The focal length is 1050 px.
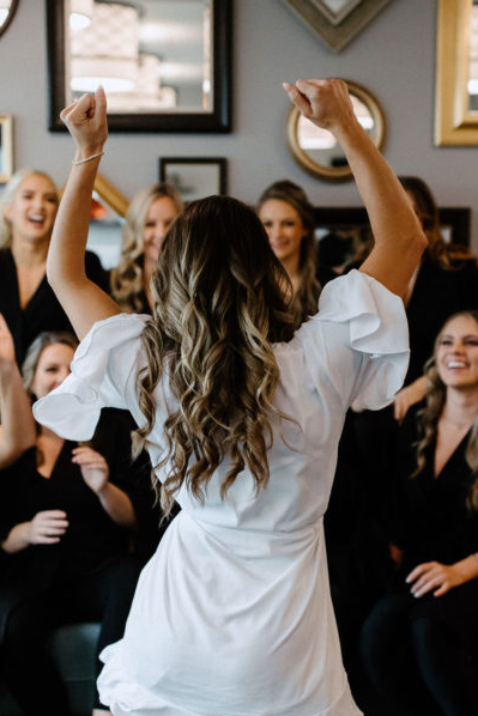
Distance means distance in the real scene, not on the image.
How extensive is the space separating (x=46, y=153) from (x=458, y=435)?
1.62m

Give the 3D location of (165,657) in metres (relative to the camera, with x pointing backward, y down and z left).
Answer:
(-1.59, 0.45, 0.11)

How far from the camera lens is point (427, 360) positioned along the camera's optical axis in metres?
3.01

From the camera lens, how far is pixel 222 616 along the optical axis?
156 cm

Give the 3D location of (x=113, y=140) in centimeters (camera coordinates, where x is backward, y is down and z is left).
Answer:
(-339, -70, 41)

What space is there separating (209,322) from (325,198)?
6.59 feet

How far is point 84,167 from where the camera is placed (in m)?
1.57

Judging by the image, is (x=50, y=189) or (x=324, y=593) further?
(x=50, y=189)

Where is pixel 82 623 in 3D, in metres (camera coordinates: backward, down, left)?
(-2.62, 0.66, 0.39)

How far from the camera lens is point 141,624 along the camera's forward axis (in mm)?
1626

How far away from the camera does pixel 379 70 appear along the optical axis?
3.36 m

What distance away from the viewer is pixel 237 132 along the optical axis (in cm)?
338

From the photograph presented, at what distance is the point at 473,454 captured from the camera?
2605 mm

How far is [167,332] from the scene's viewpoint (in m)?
1.52

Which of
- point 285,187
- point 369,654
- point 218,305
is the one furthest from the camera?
point 285,187

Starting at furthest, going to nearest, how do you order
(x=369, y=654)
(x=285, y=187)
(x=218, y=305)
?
(x=285, y=187)
(x=369, y=654)
(x=218, y=305)

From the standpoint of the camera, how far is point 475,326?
2662mm

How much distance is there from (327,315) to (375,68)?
6.75ft

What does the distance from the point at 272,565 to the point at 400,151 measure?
2.12m

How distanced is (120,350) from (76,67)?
208 centimetres

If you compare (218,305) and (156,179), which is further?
(156,179)

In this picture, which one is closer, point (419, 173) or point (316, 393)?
point (316, 393)

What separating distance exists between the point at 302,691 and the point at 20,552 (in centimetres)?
124
